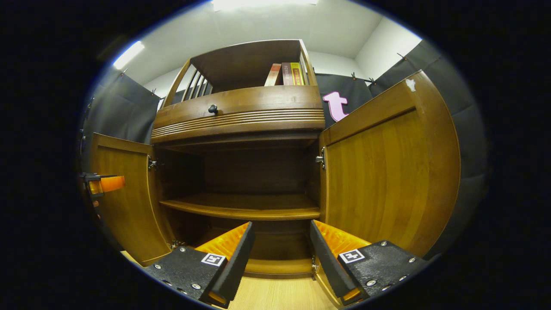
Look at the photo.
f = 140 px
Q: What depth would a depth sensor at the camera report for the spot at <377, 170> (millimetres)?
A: 141
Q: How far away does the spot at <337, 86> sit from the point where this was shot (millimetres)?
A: 939
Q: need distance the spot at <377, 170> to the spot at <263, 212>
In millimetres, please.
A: 326
